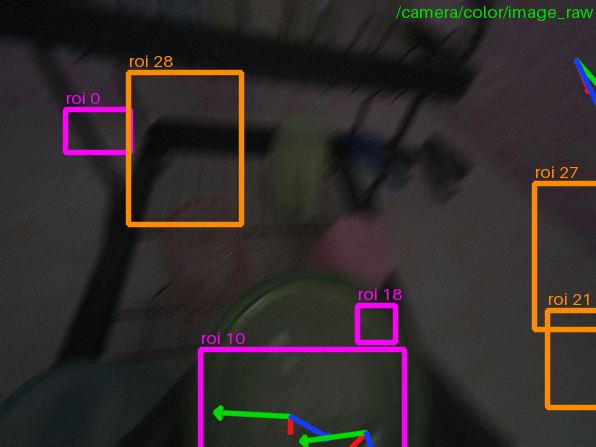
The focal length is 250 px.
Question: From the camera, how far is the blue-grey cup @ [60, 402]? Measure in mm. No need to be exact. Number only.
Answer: 123

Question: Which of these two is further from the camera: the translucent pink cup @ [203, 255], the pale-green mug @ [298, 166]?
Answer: pale-green mug

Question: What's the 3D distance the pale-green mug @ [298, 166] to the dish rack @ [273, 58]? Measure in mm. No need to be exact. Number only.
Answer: 172

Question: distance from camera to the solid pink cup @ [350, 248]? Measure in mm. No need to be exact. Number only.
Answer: 206

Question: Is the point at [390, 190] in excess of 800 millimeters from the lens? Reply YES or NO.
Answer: NO.

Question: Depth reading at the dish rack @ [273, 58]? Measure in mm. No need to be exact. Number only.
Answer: 130

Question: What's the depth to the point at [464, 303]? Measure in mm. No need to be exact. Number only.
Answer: 336

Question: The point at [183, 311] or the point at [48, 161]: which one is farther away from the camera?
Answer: point at [48, 161]

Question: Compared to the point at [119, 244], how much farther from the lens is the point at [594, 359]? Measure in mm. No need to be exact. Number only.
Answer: 48

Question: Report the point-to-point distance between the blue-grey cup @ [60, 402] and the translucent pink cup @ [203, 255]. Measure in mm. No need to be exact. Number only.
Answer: 104

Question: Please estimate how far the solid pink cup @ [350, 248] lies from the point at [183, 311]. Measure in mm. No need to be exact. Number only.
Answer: 174

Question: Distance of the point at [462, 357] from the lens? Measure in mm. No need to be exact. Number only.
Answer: 293

